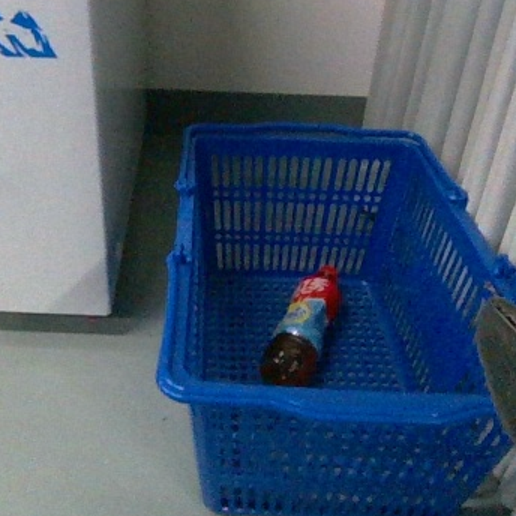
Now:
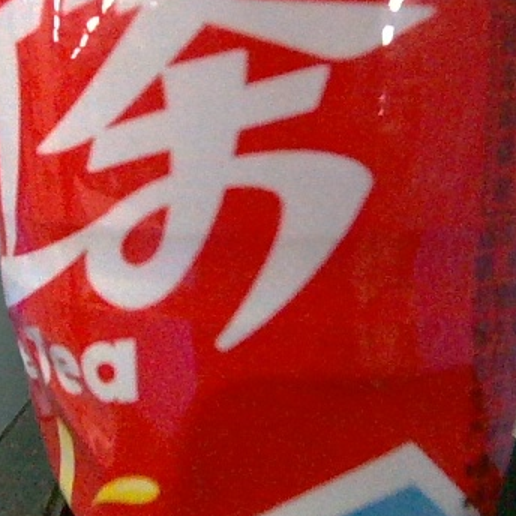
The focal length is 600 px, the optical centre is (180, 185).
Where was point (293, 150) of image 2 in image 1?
out of view
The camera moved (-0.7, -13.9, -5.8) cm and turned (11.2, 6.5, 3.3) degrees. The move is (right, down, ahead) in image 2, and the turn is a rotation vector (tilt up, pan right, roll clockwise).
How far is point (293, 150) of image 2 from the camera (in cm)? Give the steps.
Match in image 1: out of view, so can't triangulate
Depth ≈ 5.8 cm
